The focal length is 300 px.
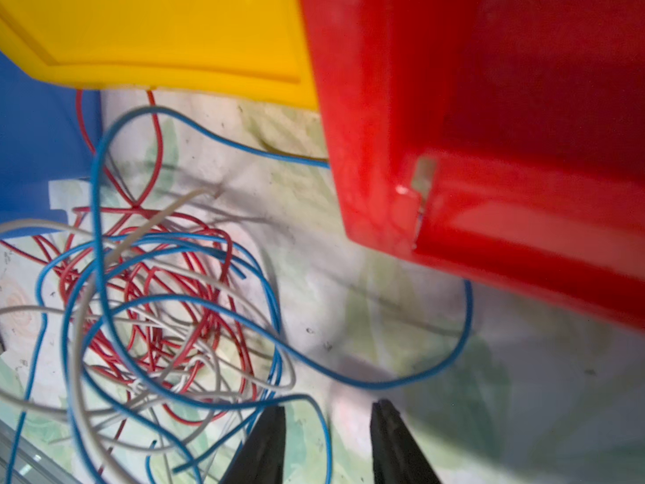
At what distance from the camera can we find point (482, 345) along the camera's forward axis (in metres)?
0.089

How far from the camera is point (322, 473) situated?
12.1cm

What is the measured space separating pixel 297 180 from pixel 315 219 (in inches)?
0.54

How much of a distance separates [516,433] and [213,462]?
0.135 meters

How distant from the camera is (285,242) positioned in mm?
108

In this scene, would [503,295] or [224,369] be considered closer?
[503,295]

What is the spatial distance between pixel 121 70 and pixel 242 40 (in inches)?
1.70

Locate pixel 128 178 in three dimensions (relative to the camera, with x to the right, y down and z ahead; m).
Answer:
(-0.087, -0.027, 0.133)

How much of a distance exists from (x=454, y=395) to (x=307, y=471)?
0.237 ft

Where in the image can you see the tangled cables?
[167,312]

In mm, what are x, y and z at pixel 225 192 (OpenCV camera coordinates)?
(-37, -18, 114)

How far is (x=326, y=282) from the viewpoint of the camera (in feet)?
0.342

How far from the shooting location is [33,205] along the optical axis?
0.372 ft

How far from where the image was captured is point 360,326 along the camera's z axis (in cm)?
10.2

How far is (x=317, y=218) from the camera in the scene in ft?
0.332

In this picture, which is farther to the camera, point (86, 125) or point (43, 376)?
point (43, 376)

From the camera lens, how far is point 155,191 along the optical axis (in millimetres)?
128

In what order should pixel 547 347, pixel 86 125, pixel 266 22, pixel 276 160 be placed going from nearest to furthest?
pixel 266 22 → pixel 547 347 → pixel 276 160 → pixel 86 125
